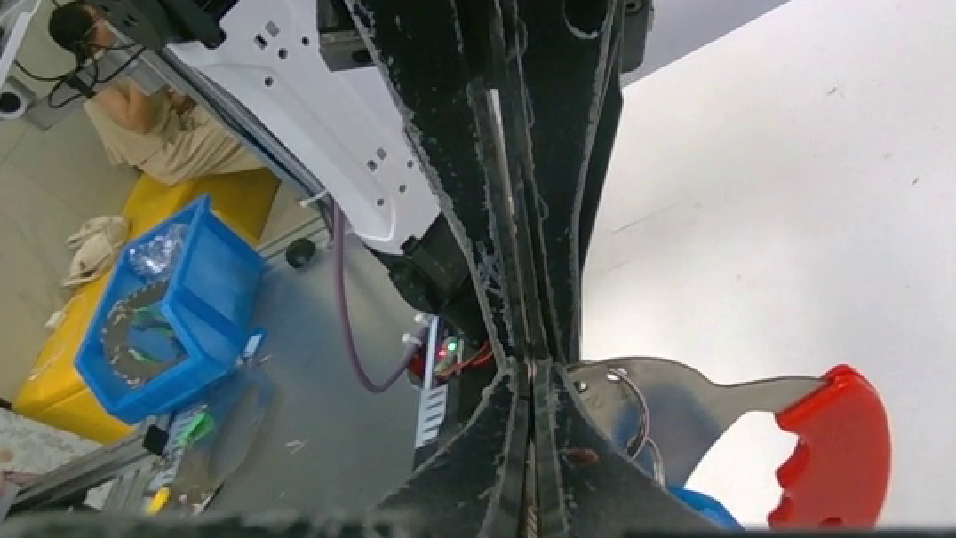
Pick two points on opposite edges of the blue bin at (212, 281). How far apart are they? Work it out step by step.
Real size ≈ 24.3 cm
Edges: (89, 385), (251, 247)
Apparent size = √((251 − 89)² + (385 − 247)²) = 213 px
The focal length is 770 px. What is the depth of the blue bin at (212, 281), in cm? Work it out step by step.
Depth = focal length × real size ÷ apparent size = 770 × 24.3 ÷ 213 = 87.8 cm
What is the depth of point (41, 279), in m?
2.678
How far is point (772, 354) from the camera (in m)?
0.499
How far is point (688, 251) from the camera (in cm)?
59.9
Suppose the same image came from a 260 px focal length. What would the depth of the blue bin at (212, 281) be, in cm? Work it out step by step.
Depth = focal length × real size ÷ apparent size = 260 × 24.3 ÷ 213 = 29.7 cm
